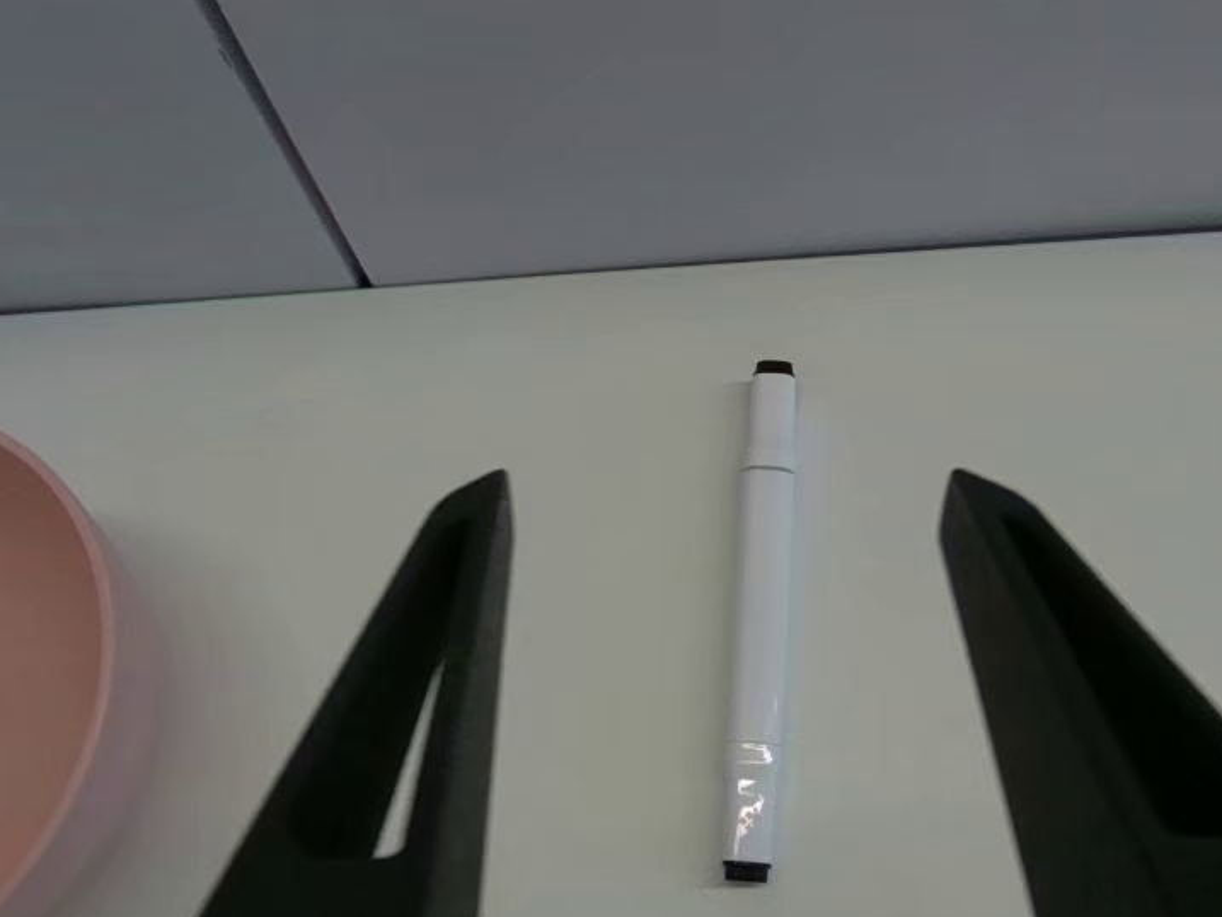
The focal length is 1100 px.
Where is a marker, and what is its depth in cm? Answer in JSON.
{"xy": [772, 399], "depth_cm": 35.7}
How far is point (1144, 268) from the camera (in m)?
0.368
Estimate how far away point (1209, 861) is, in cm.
8.2
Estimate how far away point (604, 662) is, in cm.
33.2
